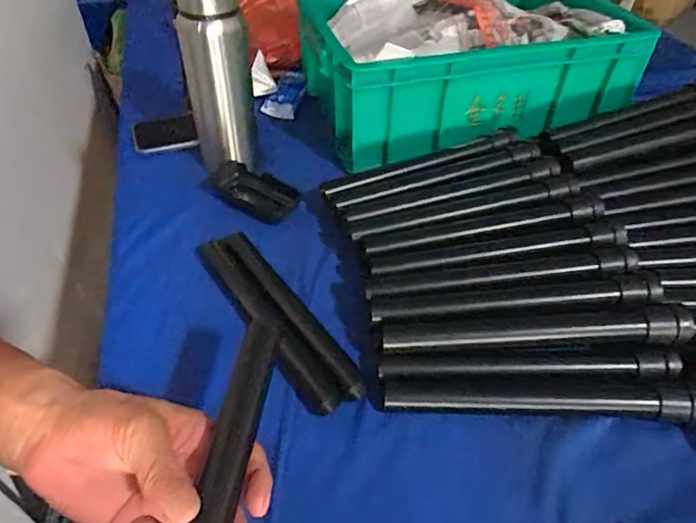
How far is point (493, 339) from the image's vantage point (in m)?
0.429

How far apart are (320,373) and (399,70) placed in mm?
331

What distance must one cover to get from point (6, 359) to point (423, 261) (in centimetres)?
33.4

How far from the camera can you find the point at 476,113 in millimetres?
633

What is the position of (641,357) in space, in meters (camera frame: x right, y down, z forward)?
(0.239, 0.078, 0.426)

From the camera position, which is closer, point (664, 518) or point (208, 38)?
point (664, 518)

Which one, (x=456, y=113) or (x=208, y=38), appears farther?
(x=456, y=113)

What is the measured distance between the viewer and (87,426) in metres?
0.296

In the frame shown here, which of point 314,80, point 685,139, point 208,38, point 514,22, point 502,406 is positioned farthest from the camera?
point 314,80

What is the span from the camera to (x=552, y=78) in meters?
0.621

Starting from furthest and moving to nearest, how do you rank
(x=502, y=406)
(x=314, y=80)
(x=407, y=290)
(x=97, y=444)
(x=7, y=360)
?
(x=314, y=80) → (x=407, y=290) → (x=502, y=406) → (x=7, y=360) → (x=97, y=444)

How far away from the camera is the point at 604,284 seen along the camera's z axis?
453mm

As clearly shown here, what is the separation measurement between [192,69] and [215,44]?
4.7 centimetres

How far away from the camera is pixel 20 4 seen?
1.100 m

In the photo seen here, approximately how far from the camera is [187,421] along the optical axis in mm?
323

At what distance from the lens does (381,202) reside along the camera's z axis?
0.549 m

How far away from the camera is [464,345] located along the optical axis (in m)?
0.429

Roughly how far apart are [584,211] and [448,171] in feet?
0.476

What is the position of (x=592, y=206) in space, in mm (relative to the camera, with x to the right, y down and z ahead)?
(250, -56, 533)

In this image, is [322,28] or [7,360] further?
[322,28]

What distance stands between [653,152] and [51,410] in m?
0.624

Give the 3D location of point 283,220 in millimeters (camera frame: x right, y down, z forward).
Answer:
(-73, -47, 586)

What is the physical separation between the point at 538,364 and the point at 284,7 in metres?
0.651
